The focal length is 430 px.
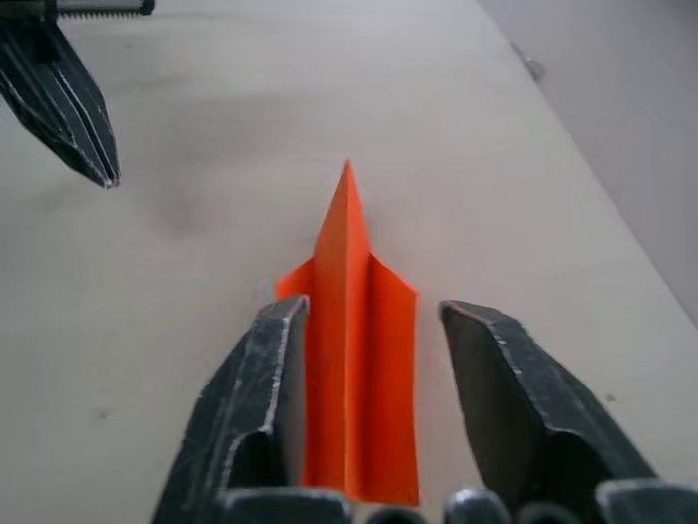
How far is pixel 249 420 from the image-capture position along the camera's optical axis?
0.06 meters

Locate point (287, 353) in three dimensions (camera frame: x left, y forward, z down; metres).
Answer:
(0.011, 0.073, 0.016)

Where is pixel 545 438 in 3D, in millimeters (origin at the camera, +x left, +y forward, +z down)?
(-28, 61, 26)

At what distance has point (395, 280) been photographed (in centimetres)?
16.4

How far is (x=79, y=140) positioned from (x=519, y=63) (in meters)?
0.30

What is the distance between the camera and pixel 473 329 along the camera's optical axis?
8.5 cm

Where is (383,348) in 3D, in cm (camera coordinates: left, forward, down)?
(-1.1, 14.4, 3.0)

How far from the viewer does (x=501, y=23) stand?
1.129ft

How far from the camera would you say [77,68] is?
0.17 m

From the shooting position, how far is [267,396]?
64mm

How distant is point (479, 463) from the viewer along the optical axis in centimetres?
8.0

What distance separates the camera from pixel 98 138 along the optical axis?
173 mm

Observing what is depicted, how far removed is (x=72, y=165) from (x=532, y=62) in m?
0.31

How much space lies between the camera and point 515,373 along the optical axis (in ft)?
0.22
